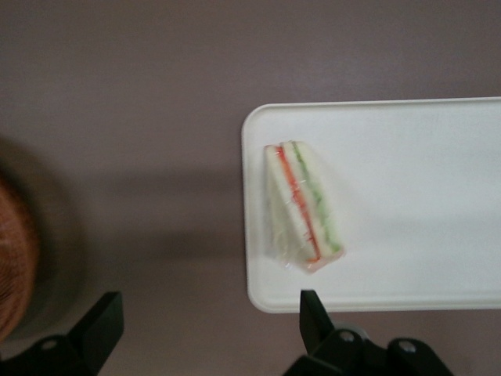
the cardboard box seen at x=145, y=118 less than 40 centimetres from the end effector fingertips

Cardboard box not found

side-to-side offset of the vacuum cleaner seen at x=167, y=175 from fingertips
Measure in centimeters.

Vacuum cleaner not found

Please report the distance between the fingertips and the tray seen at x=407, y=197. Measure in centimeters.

29.0 centimetres

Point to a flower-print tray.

No flower-print tray in view

